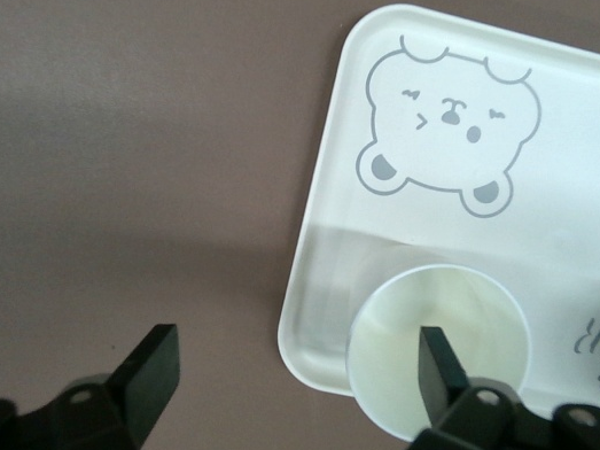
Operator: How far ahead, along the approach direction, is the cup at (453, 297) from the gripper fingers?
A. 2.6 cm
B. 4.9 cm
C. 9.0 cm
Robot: C.
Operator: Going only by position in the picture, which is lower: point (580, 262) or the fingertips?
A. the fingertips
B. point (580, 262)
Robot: A.
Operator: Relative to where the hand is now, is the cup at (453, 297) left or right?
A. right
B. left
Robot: A.
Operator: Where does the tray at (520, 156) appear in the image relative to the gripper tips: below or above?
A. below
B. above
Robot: B.
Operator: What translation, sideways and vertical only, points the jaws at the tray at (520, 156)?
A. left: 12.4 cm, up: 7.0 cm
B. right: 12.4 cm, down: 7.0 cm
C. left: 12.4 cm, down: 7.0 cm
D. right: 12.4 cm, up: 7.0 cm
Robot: D.
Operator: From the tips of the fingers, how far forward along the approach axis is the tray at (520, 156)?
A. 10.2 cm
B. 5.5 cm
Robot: A.
